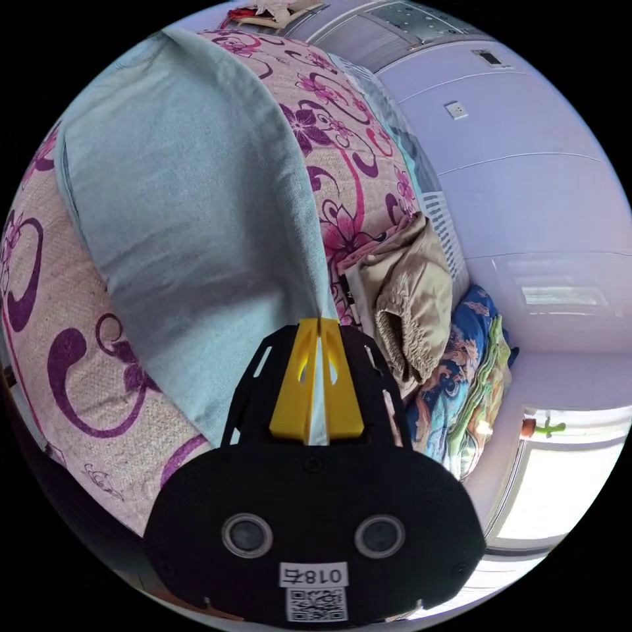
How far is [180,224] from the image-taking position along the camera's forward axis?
0.13 meters

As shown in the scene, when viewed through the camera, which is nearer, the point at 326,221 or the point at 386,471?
the point at 386,471

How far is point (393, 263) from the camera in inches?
9.48

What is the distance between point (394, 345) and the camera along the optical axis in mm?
254

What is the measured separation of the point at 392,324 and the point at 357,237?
0.515ft

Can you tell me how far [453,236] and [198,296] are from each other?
108.7 cm

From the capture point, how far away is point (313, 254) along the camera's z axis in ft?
0.47

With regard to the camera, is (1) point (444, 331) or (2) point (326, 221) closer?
(2) point (326, 221)

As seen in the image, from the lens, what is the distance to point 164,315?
13.3cm

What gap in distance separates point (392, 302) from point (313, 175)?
0.22 metres

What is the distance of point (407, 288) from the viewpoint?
233 millimetres

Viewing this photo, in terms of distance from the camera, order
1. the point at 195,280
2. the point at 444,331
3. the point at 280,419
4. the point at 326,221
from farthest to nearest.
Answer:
the point at 444,331 → the point at 326,221 → the point at 195,280 → the point at 280,419

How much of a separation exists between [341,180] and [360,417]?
0.34 meters

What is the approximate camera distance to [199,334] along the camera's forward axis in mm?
152

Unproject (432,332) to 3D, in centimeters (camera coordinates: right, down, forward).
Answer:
(18.1, 1.4, 26.4)

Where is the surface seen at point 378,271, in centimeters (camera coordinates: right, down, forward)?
(7.4, -6.4, 21.8)

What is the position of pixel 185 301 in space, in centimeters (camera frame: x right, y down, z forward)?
(-12.1, -1.9, 14.4)

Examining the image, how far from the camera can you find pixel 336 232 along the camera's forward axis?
25.9 cm

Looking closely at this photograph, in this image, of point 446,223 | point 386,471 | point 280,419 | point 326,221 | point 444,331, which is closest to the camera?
point 386,471

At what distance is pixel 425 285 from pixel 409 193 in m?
0.37

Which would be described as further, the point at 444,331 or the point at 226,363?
the point at 444,331

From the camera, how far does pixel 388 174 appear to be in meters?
0.35

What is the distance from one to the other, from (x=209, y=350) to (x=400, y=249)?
317mm
